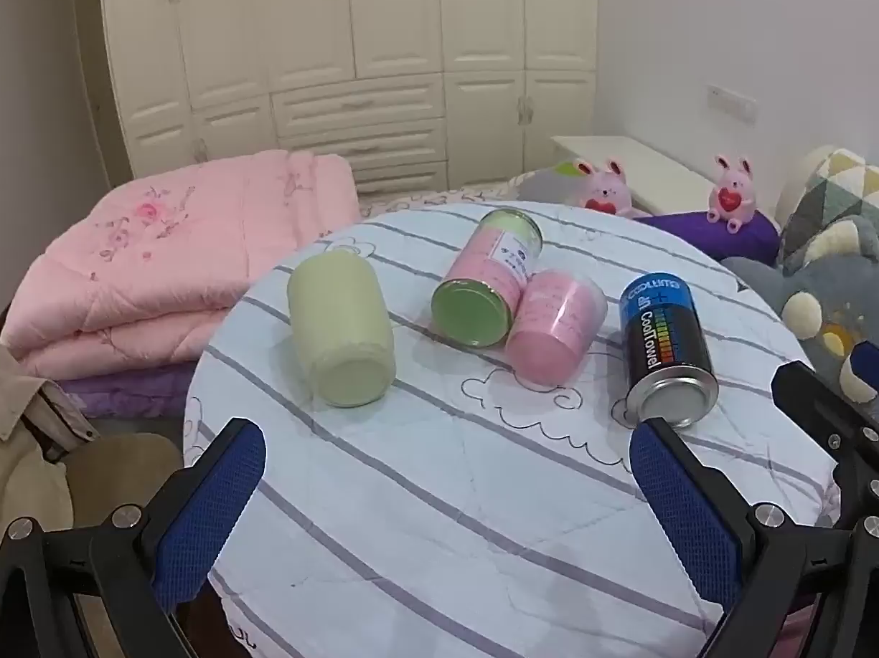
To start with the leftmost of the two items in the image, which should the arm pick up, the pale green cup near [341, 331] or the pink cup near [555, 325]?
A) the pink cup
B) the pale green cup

B)

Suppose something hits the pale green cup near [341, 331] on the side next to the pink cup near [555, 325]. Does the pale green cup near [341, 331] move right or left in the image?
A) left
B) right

A)

